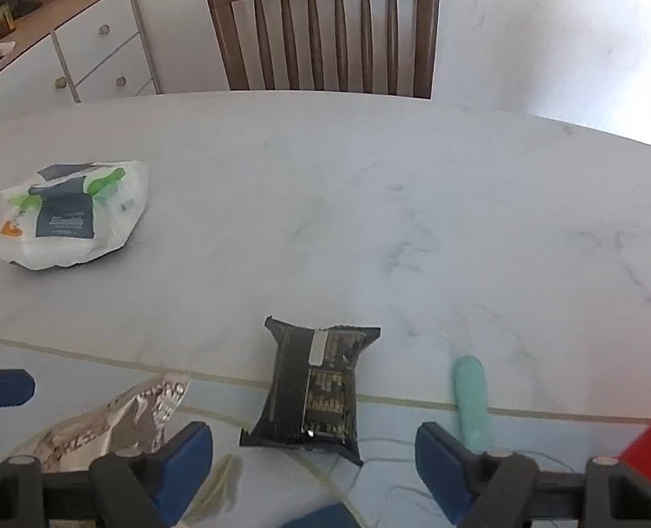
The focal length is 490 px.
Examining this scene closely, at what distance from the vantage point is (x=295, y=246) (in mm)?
294

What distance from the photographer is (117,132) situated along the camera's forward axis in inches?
16.12

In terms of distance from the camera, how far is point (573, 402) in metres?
0.210

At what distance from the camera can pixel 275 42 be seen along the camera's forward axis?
937 millimetres

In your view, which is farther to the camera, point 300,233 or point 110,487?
point 300,233

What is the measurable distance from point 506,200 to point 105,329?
26.8 centimetres

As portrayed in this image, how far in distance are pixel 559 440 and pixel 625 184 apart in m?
0.229

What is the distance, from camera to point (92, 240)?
11.48 inches

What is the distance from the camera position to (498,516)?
0.065 meters

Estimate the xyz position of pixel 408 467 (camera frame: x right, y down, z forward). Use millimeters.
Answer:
(36, 88, 196)

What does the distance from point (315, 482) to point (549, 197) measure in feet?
0.809

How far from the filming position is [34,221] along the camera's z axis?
28.6cm

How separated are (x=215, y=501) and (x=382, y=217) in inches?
7.66

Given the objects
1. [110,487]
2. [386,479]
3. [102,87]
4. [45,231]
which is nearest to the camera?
[110,487]

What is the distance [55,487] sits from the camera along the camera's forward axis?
7.1 centimetres

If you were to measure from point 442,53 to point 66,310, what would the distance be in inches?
36.74

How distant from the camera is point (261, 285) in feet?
0.900

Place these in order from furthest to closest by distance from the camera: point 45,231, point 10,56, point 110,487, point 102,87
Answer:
point 102,87 > point 10,56 > point 45,231 > point 110,487

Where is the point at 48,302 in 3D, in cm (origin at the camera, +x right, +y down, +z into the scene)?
(-17.8, 2.1, 27.7)

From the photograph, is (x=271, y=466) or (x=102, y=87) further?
(x=102, y=87)

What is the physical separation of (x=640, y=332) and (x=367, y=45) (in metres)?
0.854

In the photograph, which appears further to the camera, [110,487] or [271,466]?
[271,466]

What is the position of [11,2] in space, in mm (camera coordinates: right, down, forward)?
(-711, -625, 828)
